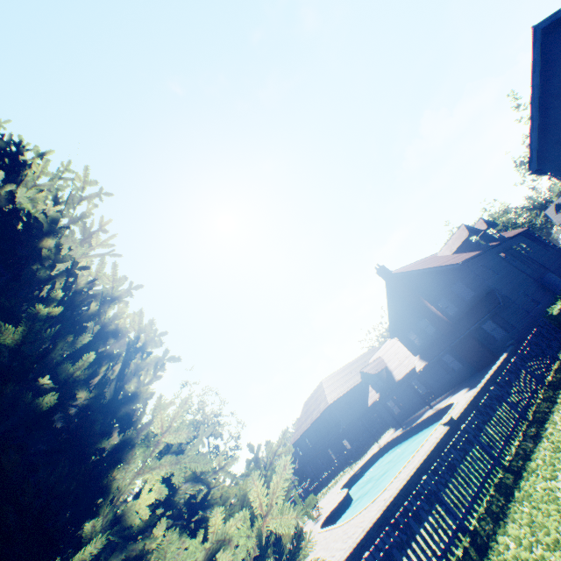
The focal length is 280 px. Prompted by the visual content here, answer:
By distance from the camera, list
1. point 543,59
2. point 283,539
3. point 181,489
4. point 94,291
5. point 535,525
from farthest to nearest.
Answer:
1. point 543,59
2. point 535,525
3. point 94,291
4. point 181,489
5. point 283,539

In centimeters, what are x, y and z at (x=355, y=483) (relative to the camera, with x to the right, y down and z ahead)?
(680, 1840, 2544)

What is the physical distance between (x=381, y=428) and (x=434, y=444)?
101 ft

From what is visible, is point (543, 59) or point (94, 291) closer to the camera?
point (94, 291)

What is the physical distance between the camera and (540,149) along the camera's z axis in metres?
15.3

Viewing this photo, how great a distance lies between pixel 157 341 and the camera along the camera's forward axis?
13.2 ft

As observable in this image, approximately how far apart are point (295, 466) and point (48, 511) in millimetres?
61110

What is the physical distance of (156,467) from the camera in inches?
95.6

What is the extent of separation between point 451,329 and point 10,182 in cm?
2821

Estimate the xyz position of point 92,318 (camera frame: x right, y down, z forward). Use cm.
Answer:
(-259, 53, 387)

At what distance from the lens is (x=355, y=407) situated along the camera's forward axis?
4241 cm

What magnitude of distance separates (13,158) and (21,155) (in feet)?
0.73

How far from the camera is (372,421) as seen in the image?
4153 cm

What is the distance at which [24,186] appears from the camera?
480 cm

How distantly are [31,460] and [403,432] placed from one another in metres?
29.6

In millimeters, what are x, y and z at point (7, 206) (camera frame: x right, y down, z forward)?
(-3631, -985, 3730)

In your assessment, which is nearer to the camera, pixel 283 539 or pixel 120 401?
pixel 283 539

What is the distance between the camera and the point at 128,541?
172 cm

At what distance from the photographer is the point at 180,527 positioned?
98.0 inches

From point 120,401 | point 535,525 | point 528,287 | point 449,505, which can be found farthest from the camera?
point 528,287

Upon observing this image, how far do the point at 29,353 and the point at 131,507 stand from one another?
1.61 m

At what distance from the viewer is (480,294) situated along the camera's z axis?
73.7 ft

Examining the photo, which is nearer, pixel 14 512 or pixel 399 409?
pixel 14 512
